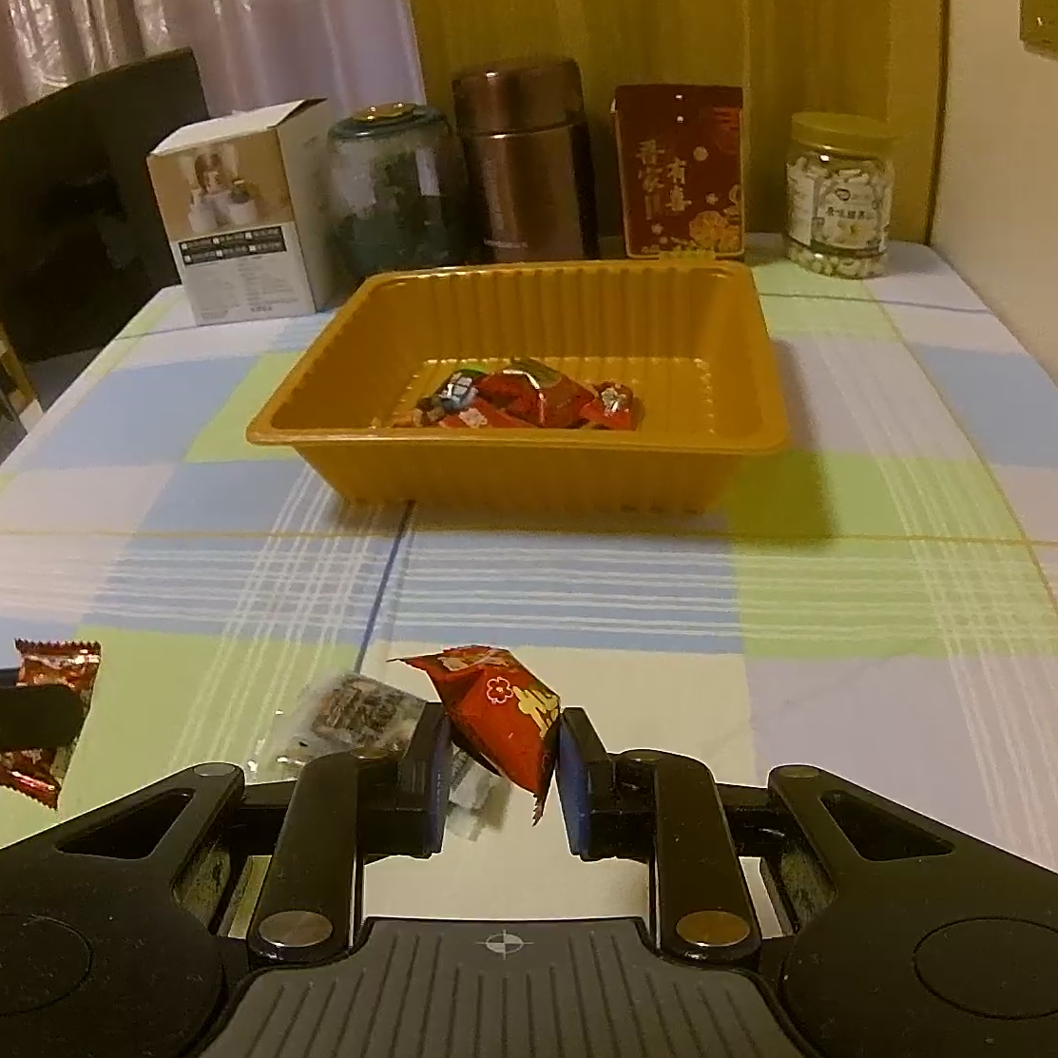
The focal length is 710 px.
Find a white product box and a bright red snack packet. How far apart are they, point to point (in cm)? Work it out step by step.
White product box: at (238, 184), depth ≈ 51.0 cm
Bright red snack packet: at (502, 708), depth ≈ 13.4 cm
Gap across the image ≈ 40.8 cm
Depth gap = 51.0 - 13.4 = 37.6 cm
Straight-line distance = √(gap across the image² + depth gap²) = √(40.8² + 37.6²) = 55.5 cm
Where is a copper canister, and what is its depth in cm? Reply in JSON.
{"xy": [523, 129], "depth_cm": 49.8}
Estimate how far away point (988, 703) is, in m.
0.25
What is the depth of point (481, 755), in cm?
13.5
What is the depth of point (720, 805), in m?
0.08
